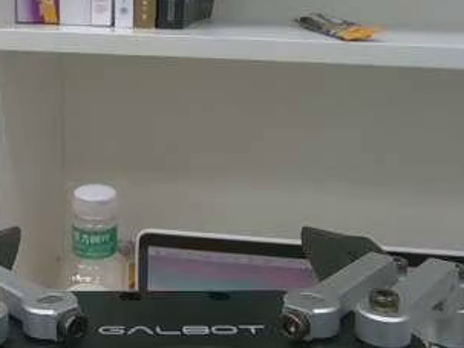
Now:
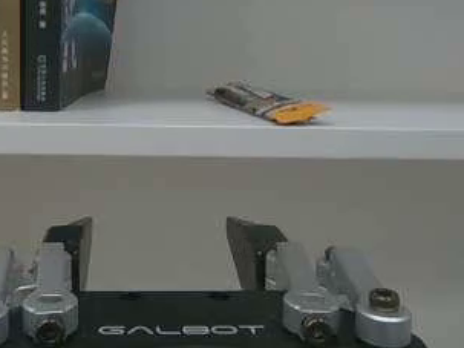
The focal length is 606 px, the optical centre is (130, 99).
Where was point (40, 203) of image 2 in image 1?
[156, 107]
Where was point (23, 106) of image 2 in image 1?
[157, 25]
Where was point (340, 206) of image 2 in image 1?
[403, 119]
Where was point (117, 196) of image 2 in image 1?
[217, 104]
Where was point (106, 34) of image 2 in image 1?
out of view
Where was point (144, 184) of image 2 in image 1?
[240, 95]
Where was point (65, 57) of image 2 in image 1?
out of view
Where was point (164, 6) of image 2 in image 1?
out of view
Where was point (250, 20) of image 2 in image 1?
out of view
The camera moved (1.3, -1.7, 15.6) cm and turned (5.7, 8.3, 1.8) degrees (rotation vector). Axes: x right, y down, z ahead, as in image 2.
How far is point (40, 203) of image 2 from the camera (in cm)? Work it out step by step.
Same point in image 1: (156, 107)
Lens distortion: small
Corrected for the turn = (156, 107) rotated by (-5.7, -8.3, -1.8) degrees = (69, 168)
Parallax in y = 168 - 203 = -35 px
Pixels from centre = 168 - 99 = 69 px
Depth = (focal length * move down - pixels from centre * move ahead) / parallax = (606 * (-1.7) - 69 * 15.6) / (-35) = (-1030.2 - 1076.4) / (-35) = -2106.6 / (-35) = 60.2 cm
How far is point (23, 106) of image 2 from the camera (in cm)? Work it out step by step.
Same point in image 1: (157, 25)
Lens distortion: small
Corrected for the turn = (157, 25) rotated by (-5.7, -8.3, -1.8) degrees = (68, 86)
Parallax in x = 68 - 23 = 45 px
Pixels from centre = 68 - 130 = -62 px
Depth = (focal length * move right - pixels from centre * move ahead) / parallax = (606 * 1.3 - (-62) * 15.6) / 45 = (787.8 - (-967.2)) / 45 = 1755 / 45 = 39.0 cm
